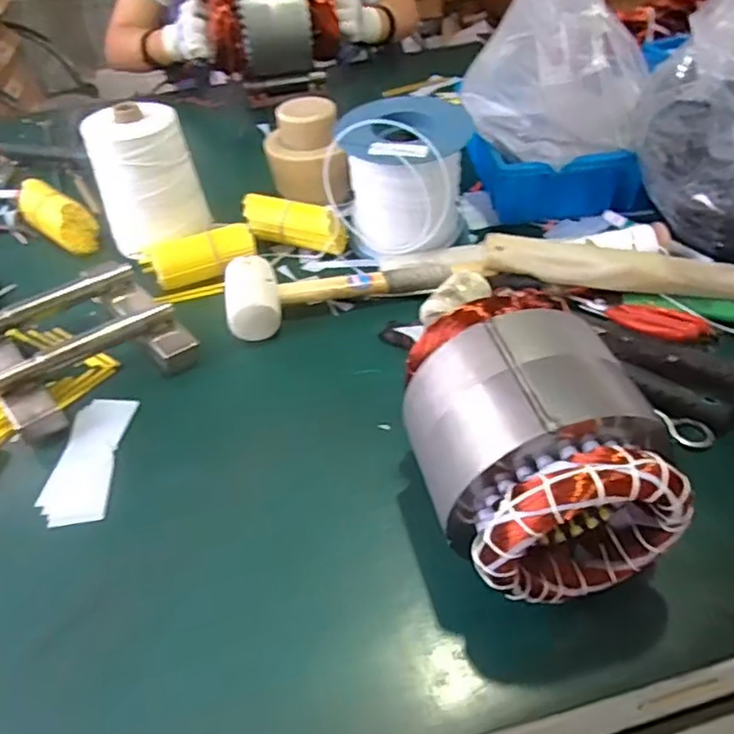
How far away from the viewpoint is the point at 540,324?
1.405 feet

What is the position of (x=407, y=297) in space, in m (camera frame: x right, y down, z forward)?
(0.043, -0.075, 0.663)

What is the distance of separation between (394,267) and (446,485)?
1.163ft

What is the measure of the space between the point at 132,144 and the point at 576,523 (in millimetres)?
604

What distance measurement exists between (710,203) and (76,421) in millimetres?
649

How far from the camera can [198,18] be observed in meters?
1.007

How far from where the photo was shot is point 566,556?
42.4 cm

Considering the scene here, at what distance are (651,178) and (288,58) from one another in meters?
0.636

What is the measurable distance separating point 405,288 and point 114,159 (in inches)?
14.05

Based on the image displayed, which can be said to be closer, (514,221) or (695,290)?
(695,290)

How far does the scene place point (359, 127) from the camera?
66.2 cm

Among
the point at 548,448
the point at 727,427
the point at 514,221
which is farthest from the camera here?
the point at 514,221

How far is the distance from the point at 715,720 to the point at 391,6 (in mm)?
1259

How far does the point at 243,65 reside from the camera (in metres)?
1.001

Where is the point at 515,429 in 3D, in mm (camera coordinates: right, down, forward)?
(92, 39, 386)

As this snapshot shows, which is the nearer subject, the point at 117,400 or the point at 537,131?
the point at 117,400

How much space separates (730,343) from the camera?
598mm

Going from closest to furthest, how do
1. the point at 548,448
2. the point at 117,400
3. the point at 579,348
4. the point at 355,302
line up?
the point at 548,448
the point at 579,348
the point at 117,400
the point at 355,302

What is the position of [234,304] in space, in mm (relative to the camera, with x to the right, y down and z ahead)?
(-135, -63, 628)

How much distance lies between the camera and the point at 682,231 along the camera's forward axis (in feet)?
2.250

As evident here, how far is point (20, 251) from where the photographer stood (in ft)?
2.622

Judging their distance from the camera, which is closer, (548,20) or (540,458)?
(540,458)

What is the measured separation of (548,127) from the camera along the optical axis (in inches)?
27.81
